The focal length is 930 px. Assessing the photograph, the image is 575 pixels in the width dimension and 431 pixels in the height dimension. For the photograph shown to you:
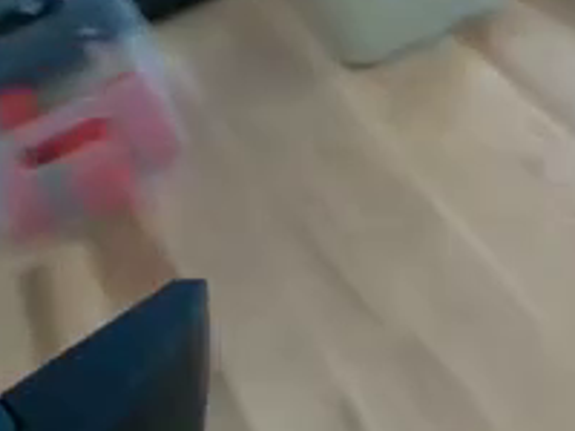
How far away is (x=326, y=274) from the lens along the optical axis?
483 mm

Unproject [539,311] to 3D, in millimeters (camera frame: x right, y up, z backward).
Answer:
(116, -44, -426)

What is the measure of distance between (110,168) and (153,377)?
18.91 inches

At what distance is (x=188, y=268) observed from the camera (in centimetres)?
51.8

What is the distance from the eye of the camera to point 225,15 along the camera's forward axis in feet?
2.372

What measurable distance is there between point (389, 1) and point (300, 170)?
0.126 m

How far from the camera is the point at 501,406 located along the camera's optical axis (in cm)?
39.5

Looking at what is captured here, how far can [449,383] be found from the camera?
1.349 ft

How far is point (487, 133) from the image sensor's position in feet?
1.734

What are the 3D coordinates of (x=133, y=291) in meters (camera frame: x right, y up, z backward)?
(-0.083, -0.041, -0.516)

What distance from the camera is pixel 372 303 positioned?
459 millimetres

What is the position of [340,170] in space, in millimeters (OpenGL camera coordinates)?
(32, 26, -542)

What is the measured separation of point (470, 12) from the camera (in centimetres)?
61.2

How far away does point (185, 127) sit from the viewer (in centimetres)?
62.1

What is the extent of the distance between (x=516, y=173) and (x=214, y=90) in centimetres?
23.7

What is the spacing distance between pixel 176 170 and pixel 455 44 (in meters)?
0.199

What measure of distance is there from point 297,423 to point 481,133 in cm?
20.7
